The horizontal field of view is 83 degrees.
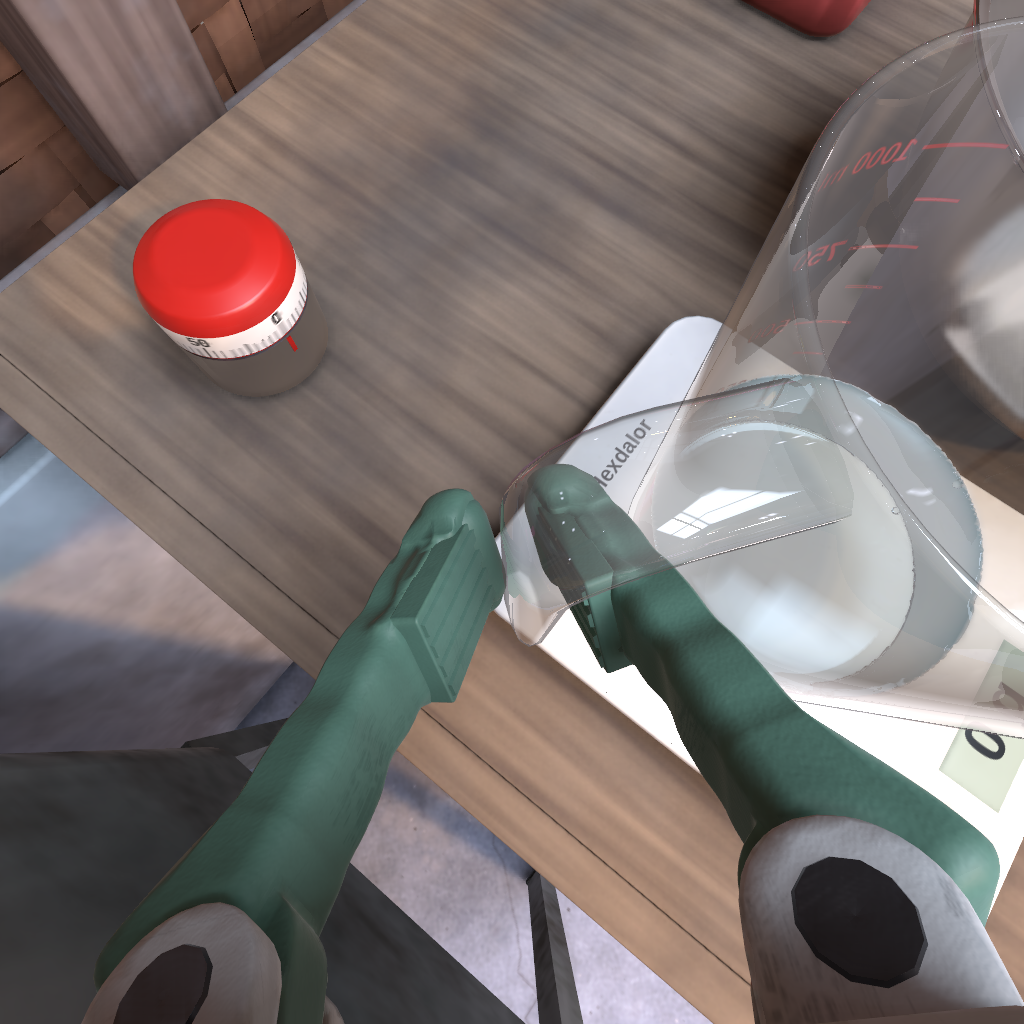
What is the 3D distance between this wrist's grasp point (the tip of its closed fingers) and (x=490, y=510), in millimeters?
121

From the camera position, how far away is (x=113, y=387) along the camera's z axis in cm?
26.9

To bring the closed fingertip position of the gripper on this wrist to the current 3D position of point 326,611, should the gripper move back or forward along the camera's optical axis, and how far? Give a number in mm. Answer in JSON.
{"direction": "forward", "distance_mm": 106}

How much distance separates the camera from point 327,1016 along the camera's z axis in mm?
67

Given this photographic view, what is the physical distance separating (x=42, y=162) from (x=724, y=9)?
0.420 meters

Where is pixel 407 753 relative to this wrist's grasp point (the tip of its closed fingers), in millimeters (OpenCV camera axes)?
(-42, 91, 91)

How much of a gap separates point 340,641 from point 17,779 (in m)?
0.279

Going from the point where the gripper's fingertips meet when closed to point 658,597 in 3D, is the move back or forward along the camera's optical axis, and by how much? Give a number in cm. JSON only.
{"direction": "back", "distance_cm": 4.7}

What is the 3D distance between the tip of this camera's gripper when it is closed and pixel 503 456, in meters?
0.132

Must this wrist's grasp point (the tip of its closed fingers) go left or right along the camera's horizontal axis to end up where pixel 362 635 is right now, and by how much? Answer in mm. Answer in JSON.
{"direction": "left", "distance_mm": 27}

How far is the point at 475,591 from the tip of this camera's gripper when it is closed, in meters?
0.021

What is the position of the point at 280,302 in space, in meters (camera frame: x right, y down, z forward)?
(-0.091, -0.082, 0.225)

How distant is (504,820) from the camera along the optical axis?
0.221 meters

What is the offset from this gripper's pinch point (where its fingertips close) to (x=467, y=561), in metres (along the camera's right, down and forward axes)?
(-0.010, 0.006, -0.015)

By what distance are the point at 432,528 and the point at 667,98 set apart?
336 millimetres

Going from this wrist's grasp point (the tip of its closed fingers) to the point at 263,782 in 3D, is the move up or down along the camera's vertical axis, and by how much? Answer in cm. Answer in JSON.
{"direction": "down", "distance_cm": 3.3}

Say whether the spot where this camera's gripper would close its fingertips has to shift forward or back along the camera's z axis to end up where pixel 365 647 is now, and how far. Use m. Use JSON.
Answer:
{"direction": "back", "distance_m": 0.038}

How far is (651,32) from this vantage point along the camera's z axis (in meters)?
0.345

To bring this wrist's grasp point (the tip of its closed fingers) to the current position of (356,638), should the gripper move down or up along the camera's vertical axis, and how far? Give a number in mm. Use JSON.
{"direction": "down", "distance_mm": 18}

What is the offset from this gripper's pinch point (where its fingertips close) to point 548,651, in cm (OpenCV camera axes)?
(1.3, 5.0, 8.7)
